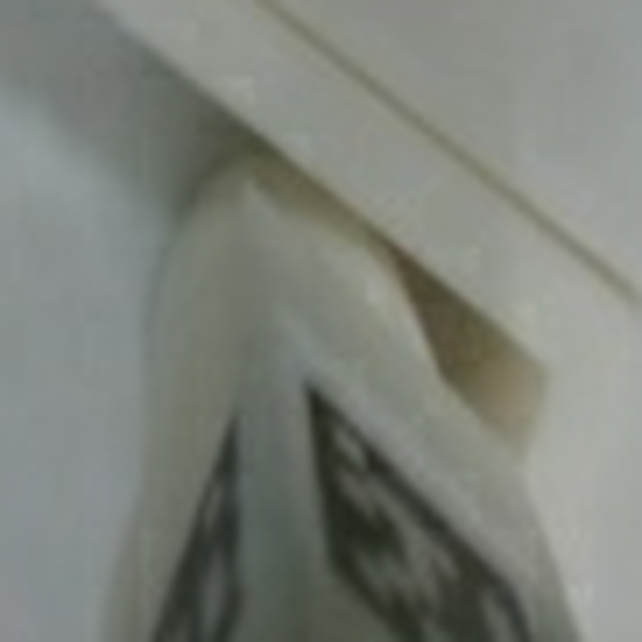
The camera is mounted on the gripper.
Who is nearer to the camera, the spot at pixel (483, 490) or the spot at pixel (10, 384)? the spot at pixel (483, 490)
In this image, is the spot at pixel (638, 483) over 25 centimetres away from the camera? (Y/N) N
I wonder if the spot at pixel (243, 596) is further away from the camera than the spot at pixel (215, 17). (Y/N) N
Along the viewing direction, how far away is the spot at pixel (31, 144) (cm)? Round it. 13 centimetres
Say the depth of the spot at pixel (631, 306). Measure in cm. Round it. 11 centimetres
